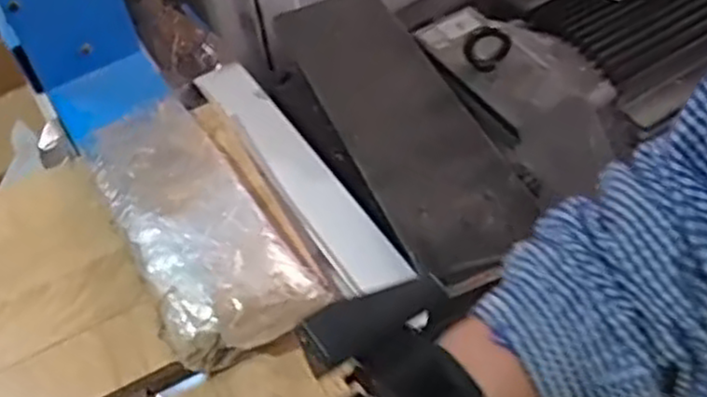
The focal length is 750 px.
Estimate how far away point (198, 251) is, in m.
0.475
